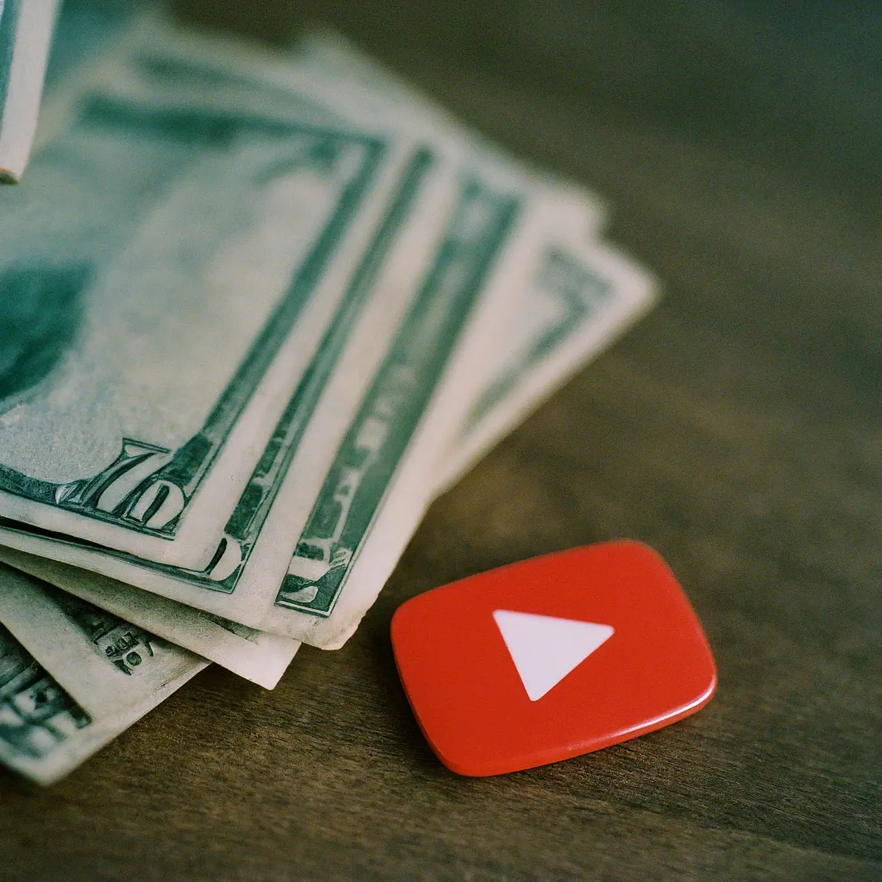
How far does the glossy plastic badge lie from the point of view of this shot, in inches? Answer: approx. 5.1 in
how far away is the white play triangle from the camera in this shot
Give it in inches. Answer: approx. 5.1 in
Does the banknote at column 554, row 287 sit beyond the 4 in mark from the camera? Answer: yes
I'm trying to tell which is farther from the camera, the spot at column 770, row 2 or the spot at column 652, row 569. Answer: the spot at column 770, row 2
what is distance between the banknote at column 554, row 287 and the glossy plastic badge at column 550, row 658
Give it in inches. Answer: approx. 2.6 in
